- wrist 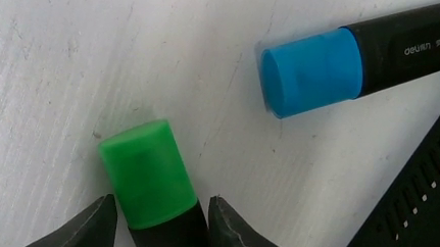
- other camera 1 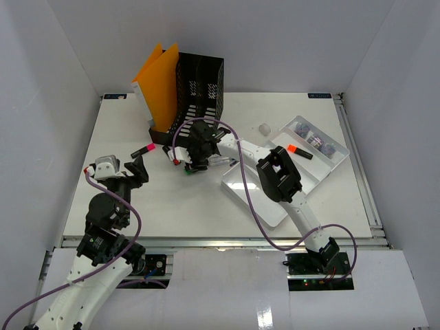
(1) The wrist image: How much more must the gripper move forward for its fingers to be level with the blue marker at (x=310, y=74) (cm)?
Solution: 2.9 cm
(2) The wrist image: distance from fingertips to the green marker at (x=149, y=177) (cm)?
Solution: 2.0 cm
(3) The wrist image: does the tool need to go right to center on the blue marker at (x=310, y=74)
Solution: yes
